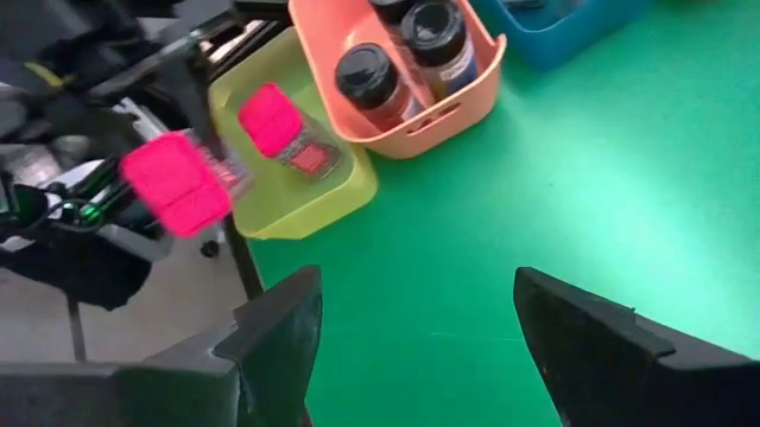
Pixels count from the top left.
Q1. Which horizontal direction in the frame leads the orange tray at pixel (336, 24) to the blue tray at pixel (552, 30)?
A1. right

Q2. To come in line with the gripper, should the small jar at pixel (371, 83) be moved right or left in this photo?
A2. right

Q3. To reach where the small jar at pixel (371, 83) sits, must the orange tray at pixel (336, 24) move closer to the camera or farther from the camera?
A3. closer

